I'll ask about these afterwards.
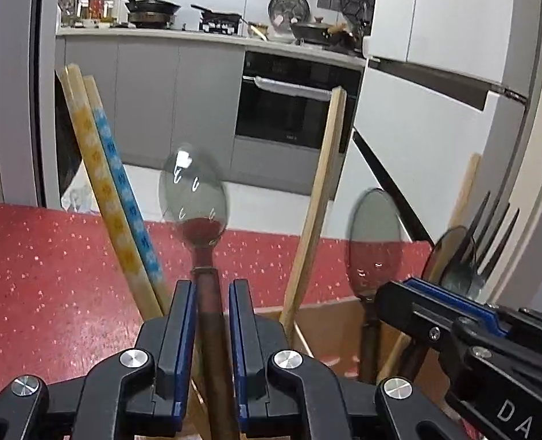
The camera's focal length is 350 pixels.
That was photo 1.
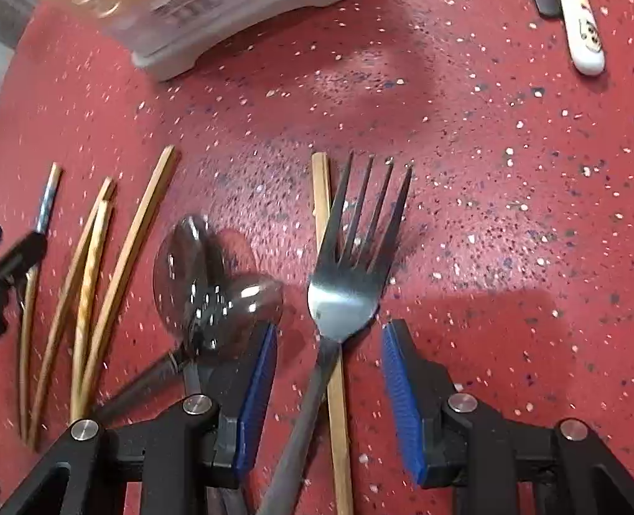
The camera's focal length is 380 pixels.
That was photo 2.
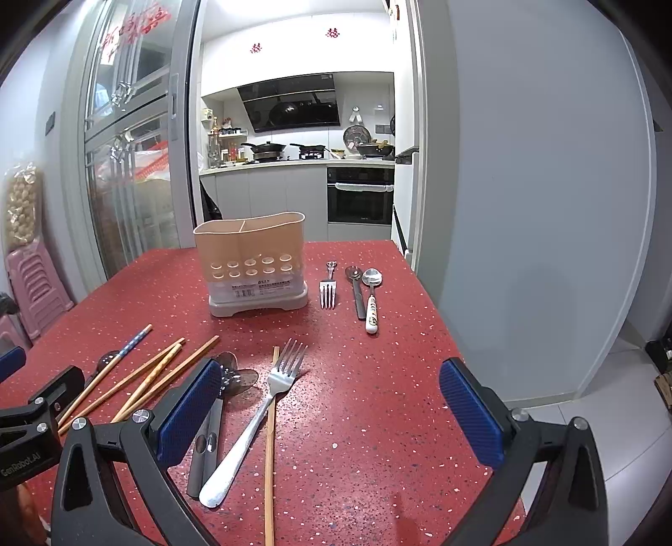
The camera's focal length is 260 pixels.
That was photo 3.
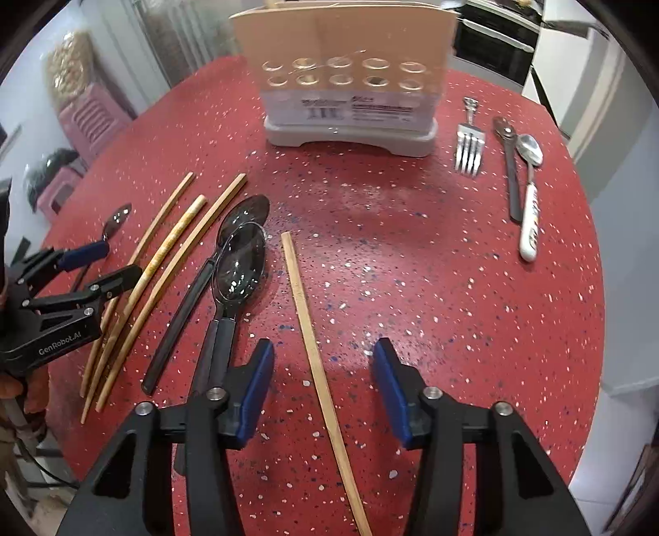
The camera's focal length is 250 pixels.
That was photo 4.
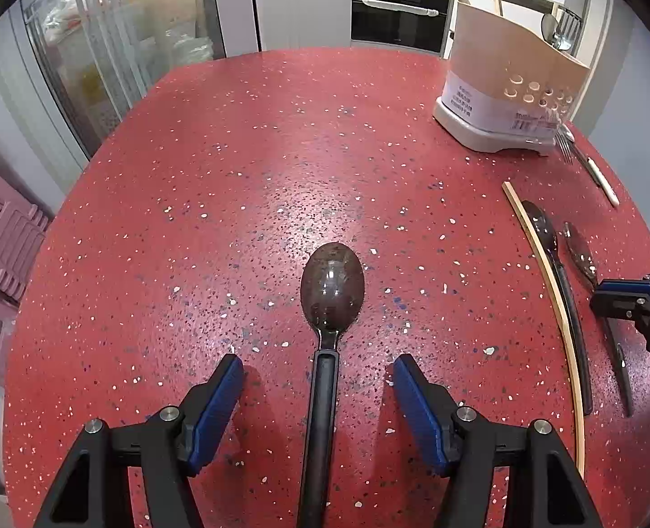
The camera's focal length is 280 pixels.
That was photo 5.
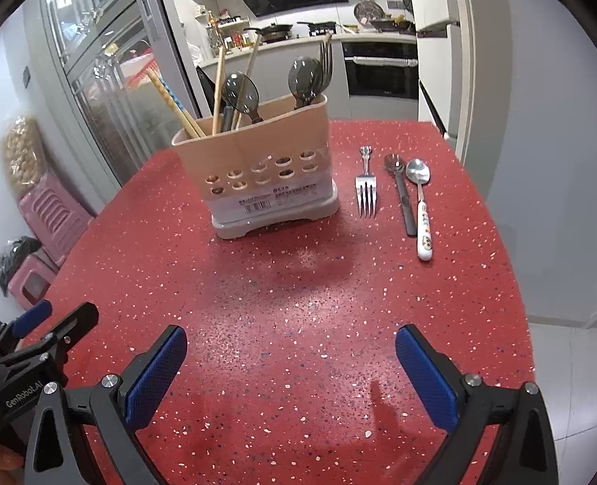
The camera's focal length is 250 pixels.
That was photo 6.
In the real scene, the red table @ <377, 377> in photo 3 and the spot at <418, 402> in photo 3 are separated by 5.2 cm, point to point.
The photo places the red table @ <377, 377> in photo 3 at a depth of 25.9 cm.
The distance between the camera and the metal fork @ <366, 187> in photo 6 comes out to 28.7 cm.
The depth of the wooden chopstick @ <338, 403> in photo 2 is 13.4 cm.
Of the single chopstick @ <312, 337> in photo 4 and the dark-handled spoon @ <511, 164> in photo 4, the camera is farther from the dark-handled spoon.
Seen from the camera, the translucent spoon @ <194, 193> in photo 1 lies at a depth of 13.8 cm.
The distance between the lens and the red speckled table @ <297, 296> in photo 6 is 22.1 cm.
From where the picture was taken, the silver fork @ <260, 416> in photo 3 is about 20.9 cm away.
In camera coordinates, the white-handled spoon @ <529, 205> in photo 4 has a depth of 14.5 cm.
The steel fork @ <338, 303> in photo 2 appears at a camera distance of 13.5 cm.
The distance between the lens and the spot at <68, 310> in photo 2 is 21.1 cm.
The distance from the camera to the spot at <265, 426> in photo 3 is 20.4 cm.
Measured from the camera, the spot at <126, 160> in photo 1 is 187.8 cm away.
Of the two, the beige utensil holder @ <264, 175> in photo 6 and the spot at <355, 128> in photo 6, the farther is the spot at <355, 128> in photo 6.
